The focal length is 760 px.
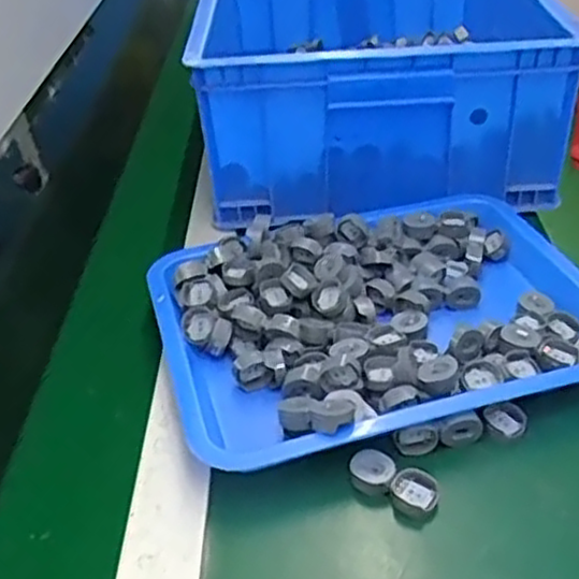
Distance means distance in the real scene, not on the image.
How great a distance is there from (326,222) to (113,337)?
0.201m

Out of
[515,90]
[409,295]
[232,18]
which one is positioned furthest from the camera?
[232,18]

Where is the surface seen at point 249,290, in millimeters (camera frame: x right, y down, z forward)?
(-31, 1, 600)

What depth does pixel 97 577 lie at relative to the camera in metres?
0.454

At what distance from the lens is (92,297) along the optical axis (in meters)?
0.660

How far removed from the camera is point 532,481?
0.472 m

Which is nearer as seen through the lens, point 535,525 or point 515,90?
point 535,525

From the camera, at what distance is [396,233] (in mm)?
648

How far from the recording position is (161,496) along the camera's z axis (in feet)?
1.584

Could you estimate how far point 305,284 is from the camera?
595 millimetres

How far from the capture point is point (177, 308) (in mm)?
592

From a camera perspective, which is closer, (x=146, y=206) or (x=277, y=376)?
(x=277, y=376)

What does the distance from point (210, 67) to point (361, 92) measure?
0.131 meters

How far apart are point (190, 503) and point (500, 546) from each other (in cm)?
19.0

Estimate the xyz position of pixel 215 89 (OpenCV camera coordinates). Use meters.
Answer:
(-0.064, -0.173, 0.661)

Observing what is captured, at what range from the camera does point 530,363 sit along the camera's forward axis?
0.528 m

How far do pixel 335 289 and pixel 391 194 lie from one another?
7.35 inches

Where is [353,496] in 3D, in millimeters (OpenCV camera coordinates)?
(41, 130, 473)

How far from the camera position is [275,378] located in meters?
0.540

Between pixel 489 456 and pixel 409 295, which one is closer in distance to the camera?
pixel 489 456

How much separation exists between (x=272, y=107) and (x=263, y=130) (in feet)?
0.078

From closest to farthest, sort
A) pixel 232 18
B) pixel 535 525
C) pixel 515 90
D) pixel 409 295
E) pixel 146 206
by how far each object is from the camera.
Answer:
1. pixel 535 525
2. pixel 409 295
3. pixel 515 90
4. pixel 146 206
5. pixel 232 18

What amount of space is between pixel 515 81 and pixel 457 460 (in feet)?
1.125
